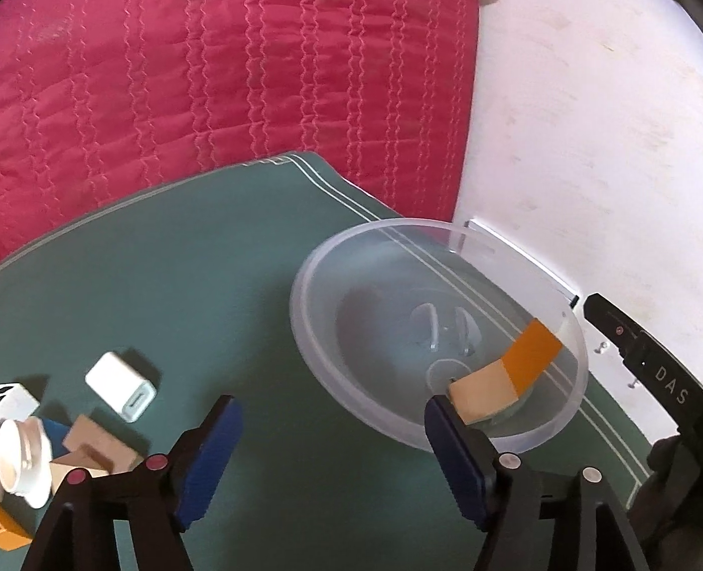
| estimated depth of point [520, 323] | 9.6 inches |
| distance from camera to point [96, 472] | 3.9 inches |
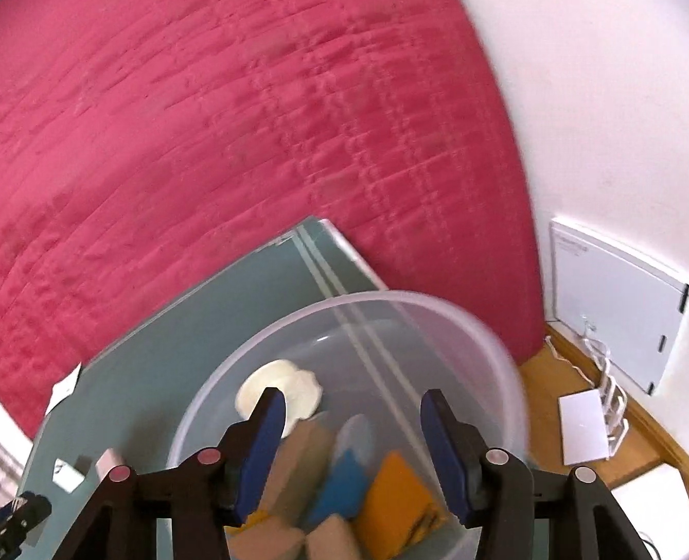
| estimated depth of point [111, 184] | 18.2 inches |
| distance from camera to point [189, 137] | 18.8 inches |
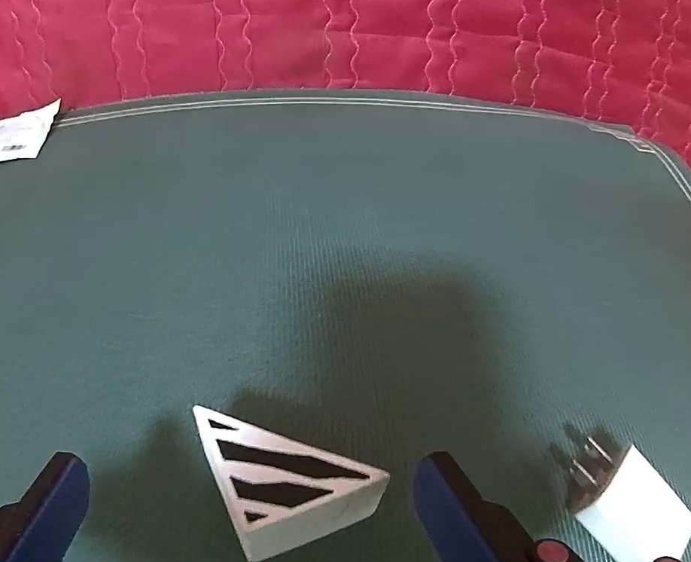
| estimated depth of point [181, 540] | 4.7 inches |
| distance from camera to point [613, 548] | 4.7 inches |
